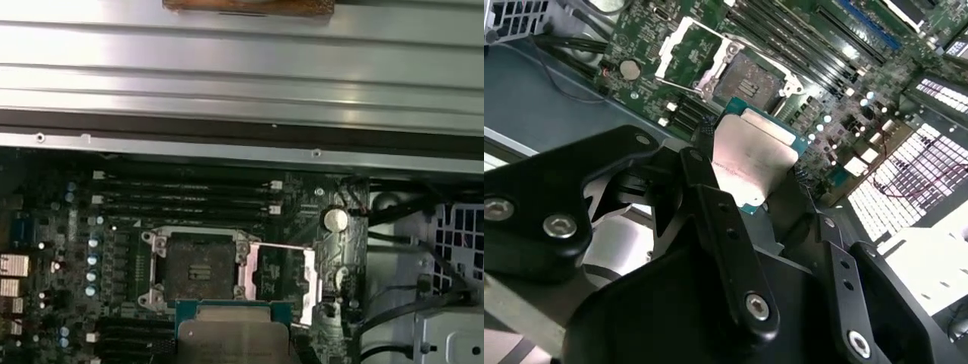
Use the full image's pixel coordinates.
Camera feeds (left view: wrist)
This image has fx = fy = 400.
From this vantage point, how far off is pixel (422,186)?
37.6 cm
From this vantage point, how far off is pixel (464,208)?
33.2 cm
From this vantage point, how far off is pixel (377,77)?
38.8 cm
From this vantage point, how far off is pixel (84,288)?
33.3 cm
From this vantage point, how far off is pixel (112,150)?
19.5 cm
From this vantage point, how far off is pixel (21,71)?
36.1 cm
